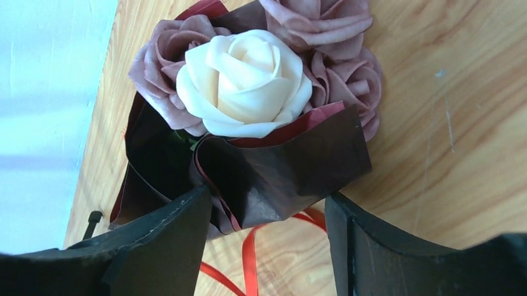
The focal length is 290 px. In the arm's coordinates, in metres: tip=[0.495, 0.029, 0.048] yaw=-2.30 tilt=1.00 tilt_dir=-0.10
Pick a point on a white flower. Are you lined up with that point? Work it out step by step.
White flower: pixel (245, 86)
Spot straight below the gripper: (267, 192)
Offset right in the image ≈ 0.028 m, after correcting for the viewing angle (in raw pixels, the point is left of the landing spot)
Offset up in the image ≈ 0.049 m
Image right, in the arm's axes = (cos(yaw), sin(yaw)) = (cos(-2.30), sin(-2.30)) = (-0.666, -0.746)
Image up, in the arm's axes = (-sin(yaw), cos(yaw)) = (0.746, -0.666)
Move = offset right × image right + offset up × image up = 0.028 × (-0.666, -0.746) + 0.049 × (0.746, -0.666) = (0.018, -0.054) m
Target = tip + move = (0.495, 0.029) + (0.018, -0.054) = (0.513, -0.025) m
Distance to move = √(0.018² + (-0.054)²) = 0.057 m
Lined up (within 0.02 m)? 0.057 ≥ 0.02, so no
